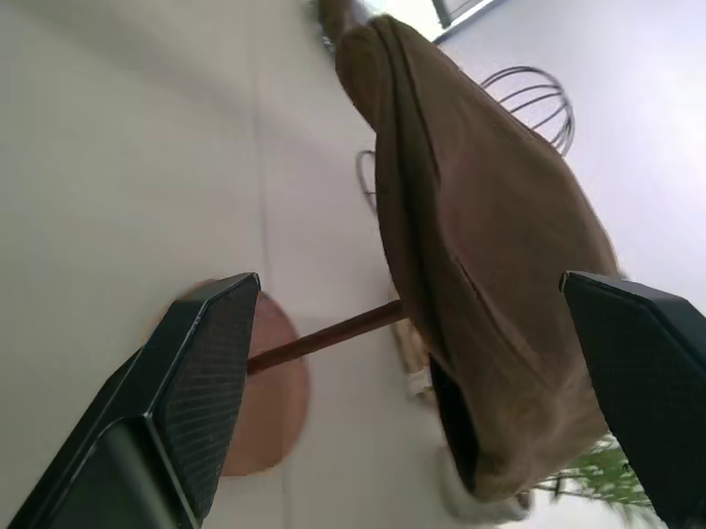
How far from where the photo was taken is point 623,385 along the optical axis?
0.261 feet

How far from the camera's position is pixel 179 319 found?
0.072 meters

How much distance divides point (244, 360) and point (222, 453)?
0.77 inches

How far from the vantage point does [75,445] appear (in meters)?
0.053

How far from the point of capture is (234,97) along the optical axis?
0.476m

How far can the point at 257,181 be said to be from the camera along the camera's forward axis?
44.9cm

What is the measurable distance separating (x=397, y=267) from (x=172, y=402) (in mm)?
82

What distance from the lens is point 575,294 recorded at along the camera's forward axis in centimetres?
9.7

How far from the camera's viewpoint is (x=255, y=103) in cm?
50.6

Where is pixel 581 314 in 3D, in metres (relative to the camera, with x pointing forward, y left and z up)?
(0.095, -0.051, -0.011)

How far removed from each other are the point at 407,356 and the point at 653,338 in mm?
469

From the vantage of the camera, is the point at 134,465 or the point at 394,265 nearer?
the point at 134,465

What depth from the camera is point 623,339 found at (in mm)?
79

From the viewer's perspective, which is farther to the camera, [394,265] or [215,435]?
[394,265]

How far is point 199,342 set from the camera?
0.226ft

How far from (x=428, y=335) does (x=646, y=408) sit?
0.065 meters

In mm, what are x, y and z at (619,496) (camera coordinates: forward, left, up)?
(431, -271, -234)

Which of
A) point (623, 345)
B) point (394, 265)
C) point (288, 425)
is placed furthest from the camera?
point (288, 425)

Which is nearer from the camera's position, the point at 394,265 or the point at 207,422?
the point at 207,422

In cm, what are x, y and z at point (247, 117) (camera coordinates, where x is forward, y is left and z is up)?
(48.1, 11.2, 16.2)

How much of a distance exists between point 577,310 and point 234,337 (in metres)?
0.074

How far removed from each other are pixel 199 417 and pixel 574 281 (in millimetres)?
82

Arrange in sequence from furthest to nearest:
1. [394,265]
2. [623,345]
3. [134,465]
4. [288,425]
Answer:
[288,425] > [394,265] > [623,345] > [134,465]
